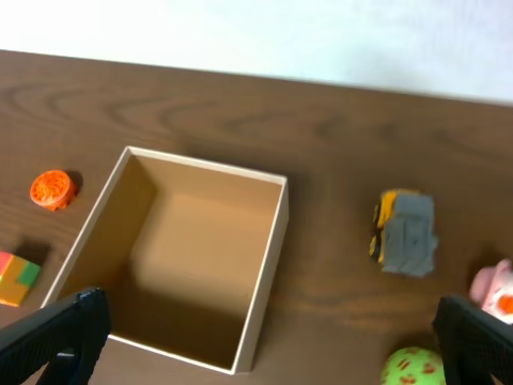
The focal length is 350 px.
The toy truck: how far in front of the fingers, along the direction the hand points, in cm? I'd say 22.6 cm.
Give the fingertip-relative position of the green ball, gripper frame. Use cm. The fingertips need to go 12.7 cm to the right, 19.6 cm down and 14.0 cm forward.
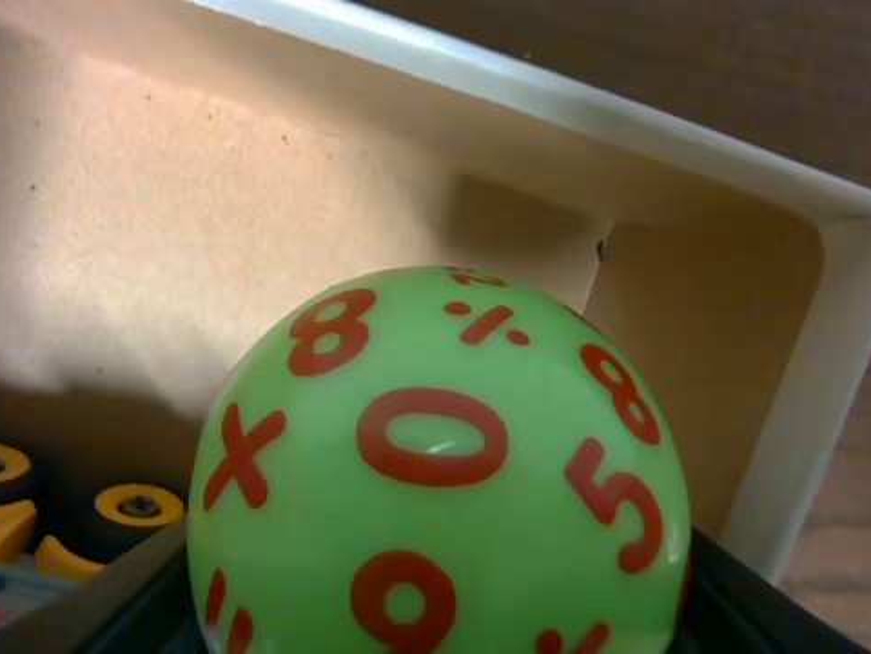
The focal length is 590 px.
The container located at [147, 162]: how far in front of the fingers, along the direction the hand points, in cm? I'd say 9.5 cm.
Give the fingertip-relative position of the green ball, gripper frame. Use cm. The fingertips need to go 0.1 cm to the right, 3.0 cm up and 2.4 cm back.
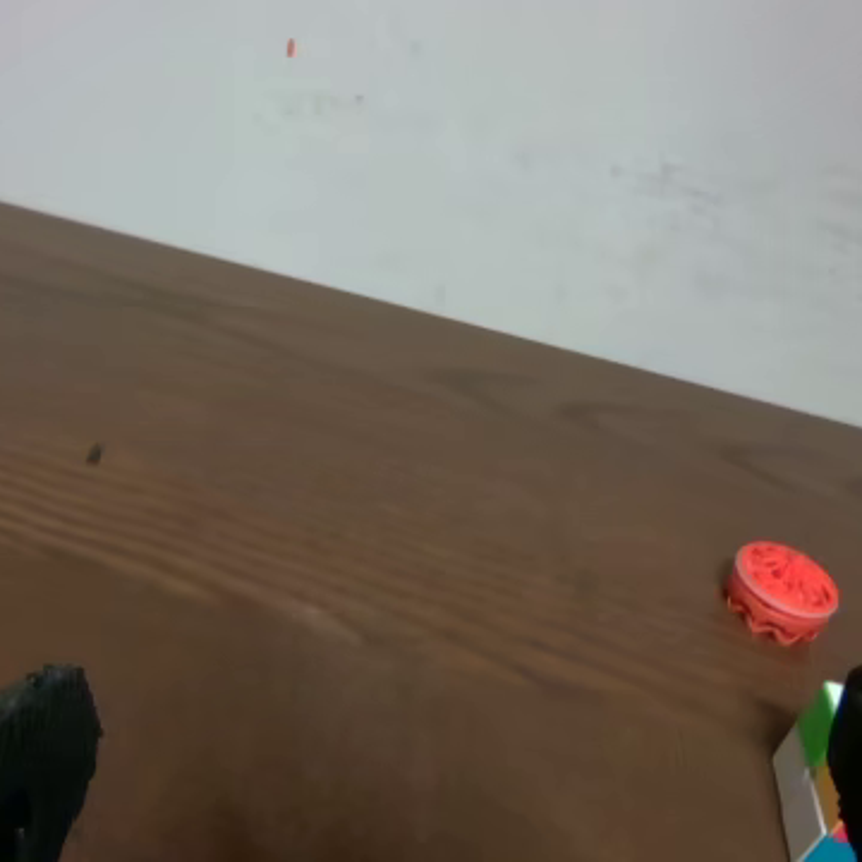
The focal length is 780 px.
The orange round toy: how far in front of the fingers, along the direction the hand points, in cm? I'd say 23.2 cm.
